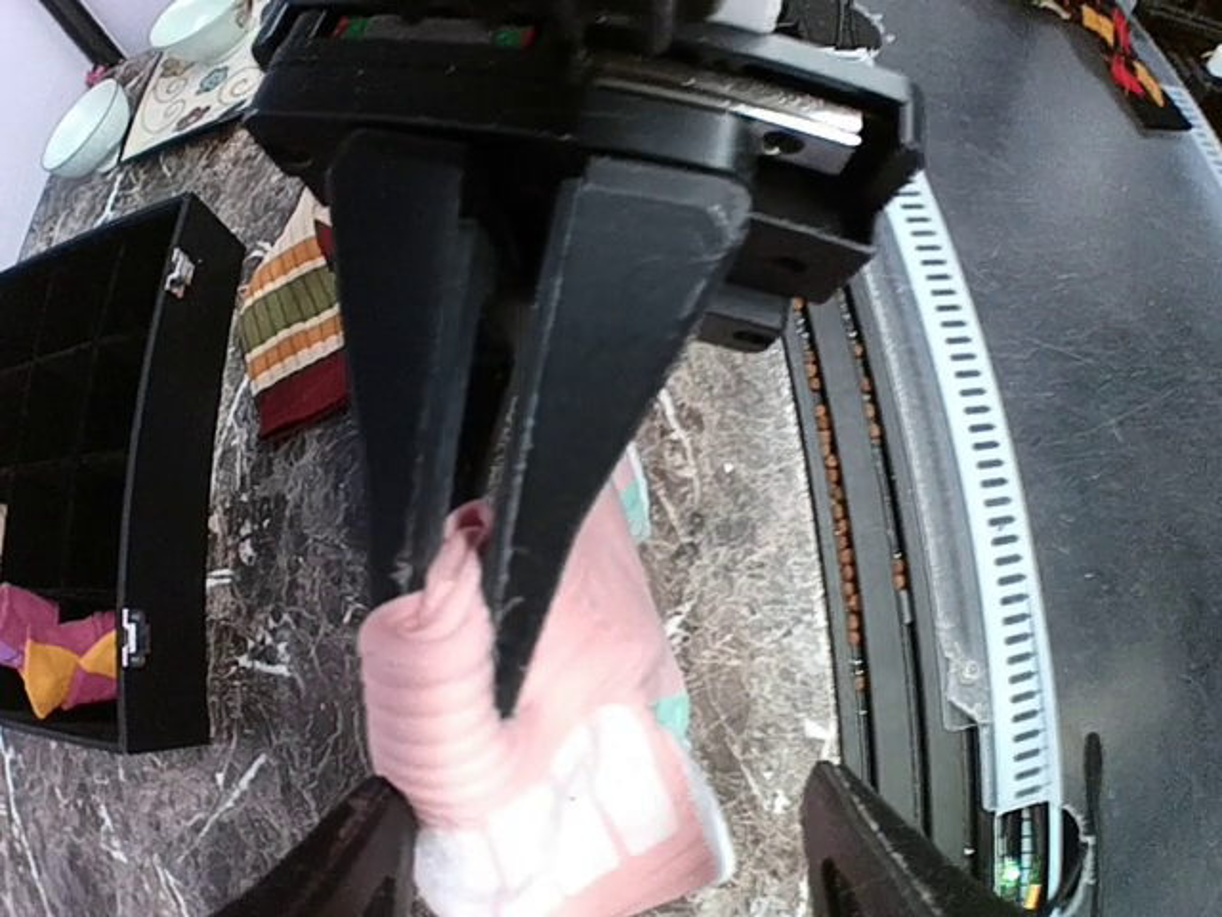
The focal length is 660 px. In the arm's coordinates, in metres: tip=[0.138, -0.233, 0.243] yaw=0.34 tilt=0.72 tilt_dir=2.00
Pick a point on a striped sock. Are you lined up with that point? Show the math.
Striped sock: pixel (298, 325)
Going straight down, the gripper lands at: (620, 782)
Error right in the picture ≈ -0.215 m
Error up in the picture ≈ 0.227 m
Picture right, in the arm's axes = (cos(yaw), sin(yaw)) = (cos(0.34), sin(0.34)) = (0.943, 0.333)
Picture up, in the arm's axes = (-sin(yaw), cos(yaw)) = (-0.333, 0.943)
Move = error right × picture right + error up × picture up = -0.215 × (0.943, 0.333) + 0.227 × (-0.333, 0.943) = (-0.278, 0.142) m
New position = tip + move = (0.138, -0.233) + (-0.278, 0.142) = (-0.140, -0.091) m
Length of the move = √((-0.278)² + 0.142²) = 0.312 m
Lined up (within 0.02 m)? 0.312 ≥ 0.02, so no
